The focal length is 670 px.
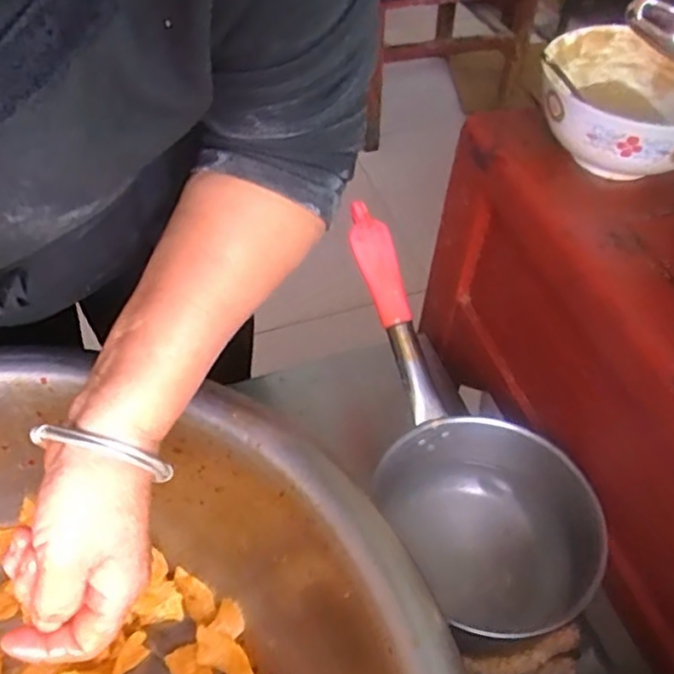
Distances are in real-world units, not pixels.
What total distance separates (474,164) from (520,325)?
0.13 meters

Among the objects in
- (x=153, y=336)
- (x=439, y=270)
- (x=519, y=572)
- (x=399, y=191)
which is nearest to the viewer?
(x=153, y=336)

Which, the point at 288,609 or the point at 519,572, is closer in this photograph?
the point at 288,609

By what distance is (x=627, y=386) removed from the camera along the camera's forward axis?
0.40 metres

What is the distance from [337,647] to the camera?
0.41 meters

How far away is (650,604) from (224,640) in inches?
11.63

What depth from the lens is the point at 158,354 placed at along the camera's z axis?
350 mm

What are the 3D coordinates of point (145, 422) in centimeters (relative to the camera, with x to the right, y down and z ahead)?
(-9.8, 4.4, 34.7)

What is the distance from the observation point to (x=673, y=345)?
380 millimetres

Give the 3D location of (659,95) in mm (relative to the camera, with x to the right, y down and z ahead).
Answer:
(242, -181, 490)

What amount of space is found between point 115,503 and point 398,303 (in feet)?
0.91

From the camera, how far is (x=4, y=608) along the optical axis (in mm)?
502

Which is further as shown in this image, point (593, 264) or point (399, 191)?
point (399, 191)

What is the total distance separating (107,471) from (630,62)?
1.512 ft

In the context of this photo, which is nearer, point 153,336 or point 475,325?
point 153,336

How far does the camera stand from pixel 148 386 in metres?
0.35

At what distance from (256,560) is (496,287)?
0.28m

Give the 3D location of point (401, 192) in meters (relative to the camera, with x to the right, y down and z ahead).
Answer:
(0.079, -0.177, 0.814)

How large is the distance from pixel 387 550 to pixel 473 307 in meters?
0.29

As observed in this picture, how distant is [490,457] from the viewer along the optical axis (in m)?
0.55

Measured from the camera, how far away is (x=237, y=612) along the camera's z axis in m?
0.49

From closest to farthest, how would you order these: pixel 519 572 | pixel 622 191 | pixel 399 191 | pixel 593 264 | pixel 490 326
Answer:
1. pixel 593 264
2. pixel 622 191
3. pixel 519 572
4. pixel 490 326
5. pixel 399 191

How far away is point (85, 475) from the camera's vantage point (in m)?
0.33
